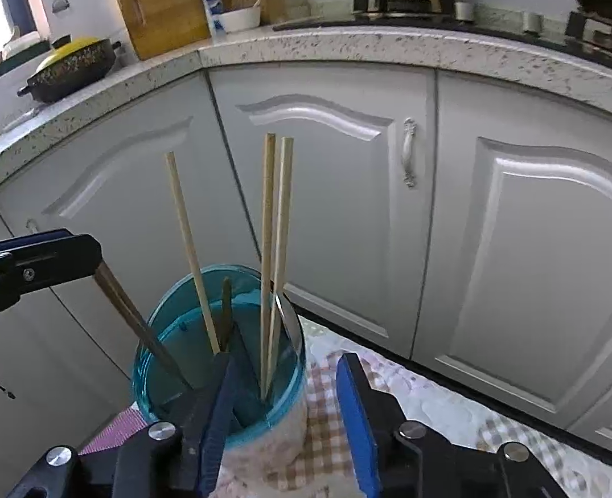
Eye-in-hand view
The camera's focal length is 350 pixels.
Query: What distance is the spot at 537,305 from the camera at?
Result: 49 centimetres.
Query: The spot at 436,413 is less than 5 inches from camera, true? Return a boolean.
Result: False
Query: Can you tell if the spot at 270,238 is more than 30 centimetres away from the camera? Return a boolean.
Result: False
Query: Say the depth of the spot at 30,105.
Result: 73 centimetres.
